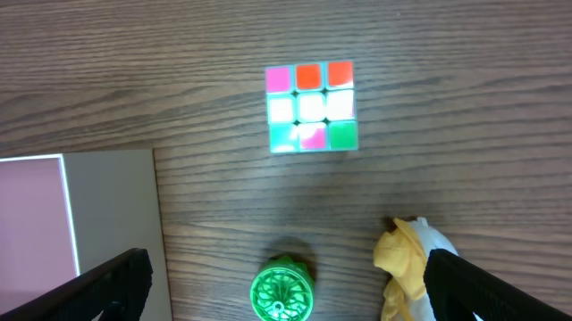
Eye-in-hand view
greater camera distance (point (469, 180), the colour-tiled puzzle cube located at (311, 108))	Point (469, 180)
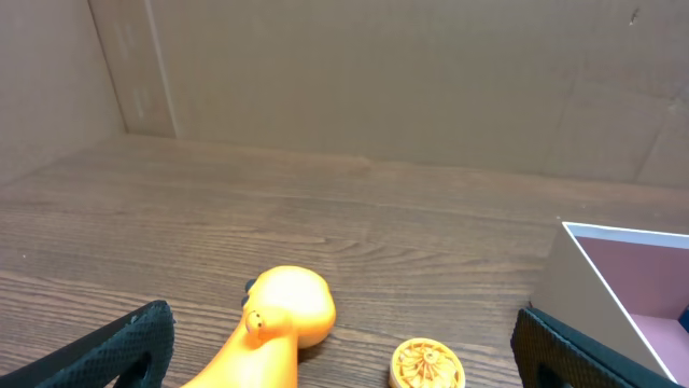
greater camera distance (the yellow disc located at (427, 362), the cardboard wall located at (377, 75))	The cardboard wall
